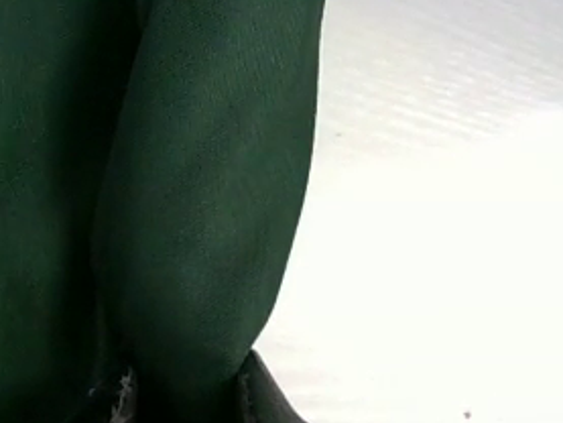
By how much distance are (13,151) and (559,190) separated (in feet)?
0.520

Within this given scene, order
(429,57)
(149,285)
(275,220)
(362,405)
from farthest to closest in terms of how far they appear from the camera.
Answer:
(429,57) → (362,405) → (275,220) → (149,285)

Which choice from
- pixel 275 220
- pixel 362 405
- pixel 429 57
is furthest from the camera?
pixel 429 57

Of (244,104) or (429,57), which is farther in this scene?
(429,57)

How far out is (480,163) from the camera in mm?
219

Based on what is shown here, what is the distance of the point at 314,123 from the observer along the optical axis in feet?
0.561

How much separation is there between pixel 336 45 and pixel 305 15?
1.48 inches

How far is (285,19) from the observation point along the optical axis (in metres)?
0.153

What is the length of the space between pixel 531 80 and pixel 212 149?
0.419ft

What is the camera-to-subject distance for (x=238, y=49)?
0.145m

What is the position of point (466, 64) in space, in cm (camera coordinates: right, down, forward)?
(4.8, -3.9, 22.1)

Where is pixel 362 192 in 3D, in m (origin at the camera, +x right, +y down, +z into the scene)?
(0.019, -0.004, 0.194)

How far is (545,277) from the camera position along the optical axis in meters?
0.230

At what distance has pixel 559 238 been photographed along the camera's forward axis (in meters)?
0.235

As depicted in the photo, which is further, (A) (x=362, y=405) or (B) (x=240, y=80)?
(A) (x=362, y=405)

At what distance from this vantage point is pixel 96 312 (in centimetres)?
15.3

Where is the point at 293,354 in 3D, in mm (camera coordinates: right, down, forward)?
(2, 32, 177)

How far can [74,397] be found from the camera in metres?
0.149

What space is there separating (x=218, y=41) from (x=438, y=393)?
0.107 metres

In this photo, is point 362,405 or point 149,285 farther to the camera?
point 362,405

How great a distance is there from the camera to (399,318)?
196 mm

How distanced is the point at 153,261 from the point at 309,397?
62mm
